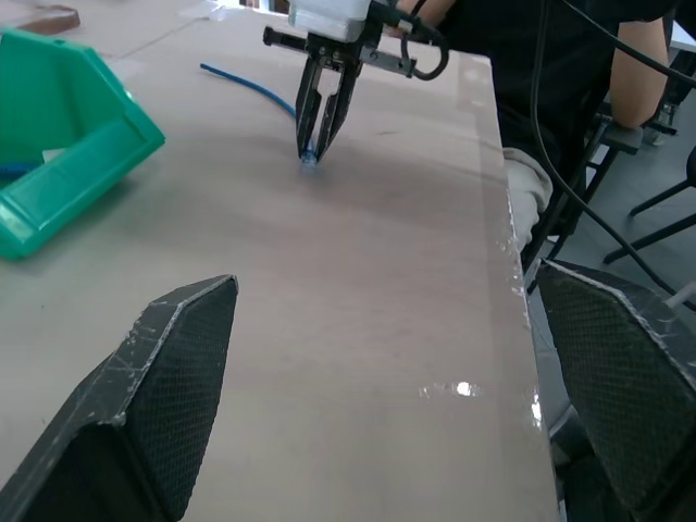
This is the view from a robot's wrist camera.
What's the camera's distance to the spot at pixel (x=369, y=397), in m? around 0.185 m
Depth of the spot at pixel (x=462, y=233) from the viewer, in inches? around 11.0 in
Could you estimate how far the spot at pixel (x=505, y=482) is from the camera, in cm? around 16.5 cm
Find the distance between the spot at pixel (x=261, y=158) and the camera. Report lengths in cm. around 31.4 cm
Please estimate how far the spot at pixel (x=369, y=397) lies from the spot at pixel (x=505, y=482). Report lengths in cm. around 6.2 cm
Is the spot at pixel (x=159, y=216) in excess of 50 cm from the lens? no
